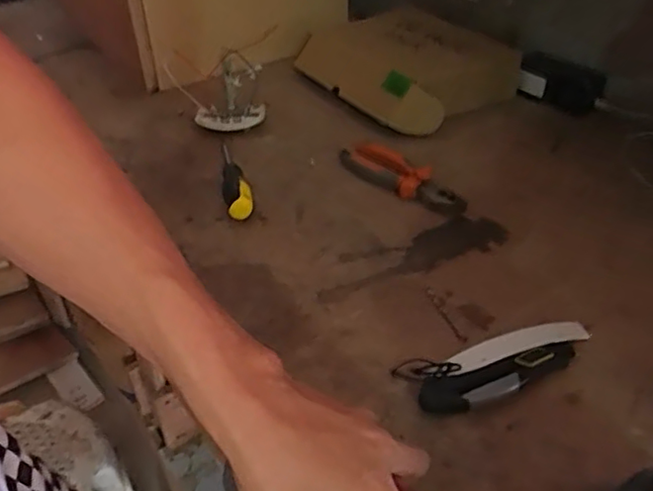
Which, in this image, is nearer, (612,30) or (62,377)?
(612,30)

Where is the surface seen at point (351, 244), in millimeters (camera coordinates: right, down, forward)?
(28, -2, 683)

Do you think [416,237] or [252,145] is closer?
[416,237]

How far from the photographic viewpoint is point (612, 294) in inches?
23.88

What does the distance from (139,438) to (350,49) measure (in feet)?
3.23

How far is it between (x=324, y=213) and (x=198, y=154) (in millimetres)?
208

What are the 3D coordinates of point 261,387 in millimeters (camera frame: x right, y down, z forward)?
(-34, 75, 326)

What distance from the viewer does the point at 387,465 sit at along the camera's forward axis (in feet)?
1.19

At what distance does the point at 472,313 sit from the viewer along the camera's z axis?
59.3 cm

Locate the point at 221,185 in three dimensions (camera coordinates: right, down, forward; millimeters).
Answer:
(-129, -73, 761)

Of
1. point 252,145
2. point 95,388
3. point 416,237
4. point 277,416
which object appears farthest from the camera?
point 95,388

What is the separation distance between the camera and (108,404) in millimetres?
1539

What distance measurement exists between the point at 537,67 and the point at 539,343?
0.55m

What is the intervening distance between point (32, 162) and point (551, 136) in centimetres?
76.7

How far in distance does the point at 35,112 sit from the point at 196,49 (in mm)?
652

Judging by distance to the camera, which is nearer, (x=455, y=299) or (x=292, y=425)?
(x=292, y=425)

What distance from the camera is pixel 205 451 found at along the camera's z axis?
3.612 feet

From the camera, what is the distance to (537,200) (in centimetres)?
75.9

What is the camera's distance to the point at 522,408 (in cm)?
50.4

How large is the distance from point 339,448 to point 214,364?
9.0cm

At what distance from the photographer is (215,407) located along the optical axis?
31.3cm

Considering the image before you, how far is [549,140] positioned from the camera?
886 millimetres

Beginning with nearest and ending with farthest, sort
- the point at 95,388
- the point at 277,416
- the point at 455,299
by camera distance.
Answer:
the point at 277,416
the point at 455,299
the point at 95,388
